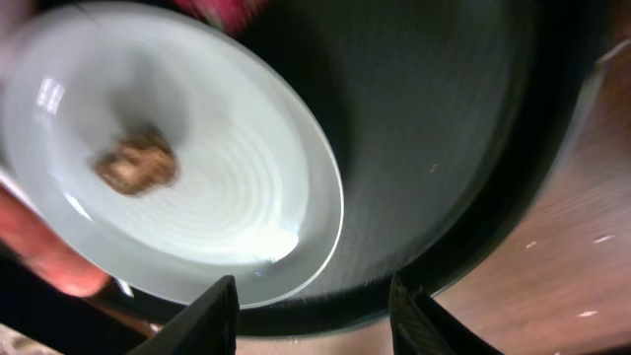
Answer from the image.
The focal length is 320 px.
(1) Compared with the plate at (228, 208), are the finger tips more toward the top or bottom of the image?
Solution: bottom
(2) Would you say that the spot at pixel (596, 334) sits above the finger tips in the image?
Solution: no
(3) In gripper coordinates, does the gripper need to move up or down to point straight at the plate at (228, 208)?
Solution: down
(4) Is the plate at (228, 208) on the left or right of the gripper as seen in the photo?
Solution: left
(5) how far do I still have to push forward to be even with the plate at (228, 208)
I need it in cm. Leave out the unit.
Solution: 10.3
